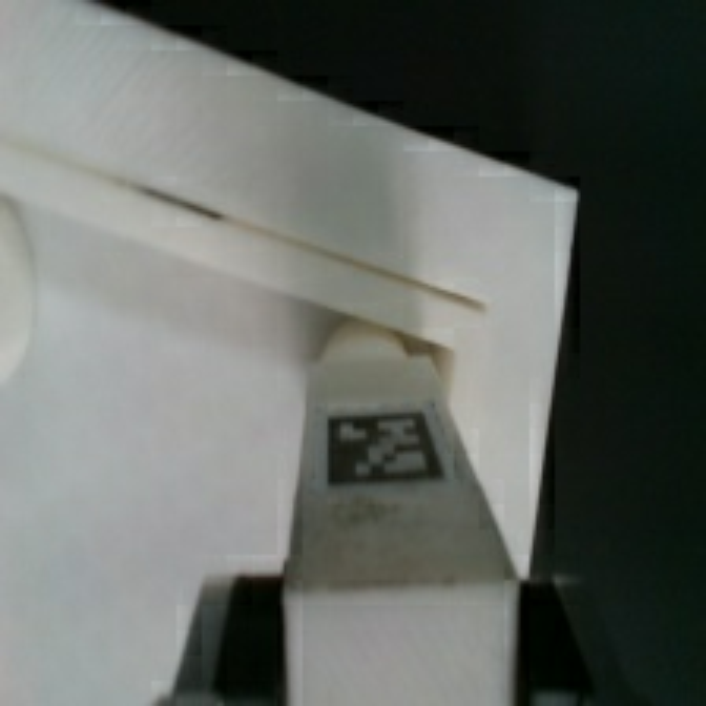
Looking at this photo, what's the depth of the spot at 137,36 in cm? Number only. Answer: 11.7
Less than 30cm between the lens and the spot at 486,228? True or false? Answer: True.
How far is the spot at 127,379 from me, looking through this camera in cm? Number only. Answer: 15.0
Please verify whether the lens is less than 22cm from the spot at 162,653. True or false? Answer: True.
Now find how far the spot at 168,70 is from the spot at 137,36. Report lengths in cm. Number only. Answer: 0.8
